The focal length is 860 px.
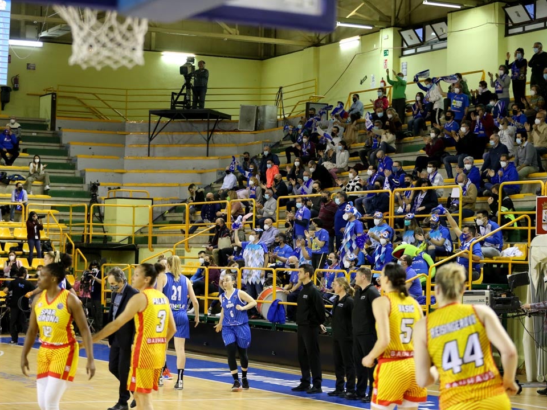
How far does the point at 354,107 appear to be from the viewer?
2581 cm

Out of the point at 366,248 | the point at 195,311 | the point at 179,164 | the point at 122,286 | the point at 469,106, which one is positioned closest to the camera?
the point at 122,286

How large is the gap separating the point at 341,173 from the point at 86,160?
12.0m

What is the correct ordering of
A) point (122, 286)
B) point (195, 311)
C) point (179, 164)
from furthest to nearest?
1. point (179, 164)
2. point (195, 311)
3. point (122, 286)

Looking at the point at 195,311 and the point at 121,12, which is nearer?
the point at 121,12

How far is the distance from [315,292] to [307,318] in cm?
42

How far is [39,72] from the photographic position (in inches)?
1352

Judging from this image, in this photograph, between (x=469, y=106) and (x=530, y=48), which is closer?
(x=469, y=106)

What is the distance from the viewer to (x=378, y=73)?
30.6 metres

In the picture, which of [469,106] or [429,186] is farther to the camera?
[469,106]

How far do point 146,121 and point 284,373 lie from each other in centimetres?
2047

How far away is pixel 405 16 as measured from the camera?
98.2ft

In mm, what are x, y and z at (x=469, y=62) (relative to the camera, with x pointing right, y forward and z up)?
(6219, 27375, 4522)

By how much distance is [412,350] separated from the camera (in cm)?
758

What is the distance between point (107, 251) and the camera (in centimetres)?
2591

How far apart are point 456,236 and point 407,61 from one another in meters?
13.9

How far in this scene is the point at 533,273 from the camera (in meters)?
13.7

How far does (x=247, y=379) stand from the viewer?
1357 cm

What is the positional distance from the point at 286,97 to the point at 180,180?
255 inches

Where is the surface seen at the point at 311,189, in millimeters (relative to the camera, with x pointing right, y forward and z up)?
(968, 21734, 394)

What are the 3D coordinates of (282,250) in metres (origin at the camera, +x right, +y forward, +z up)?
(0.19, 18.50, -0.97)

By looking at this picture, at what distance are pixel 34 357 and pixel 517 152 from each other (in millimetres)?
10973

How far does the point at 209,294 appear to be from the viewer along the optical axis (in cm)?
1894
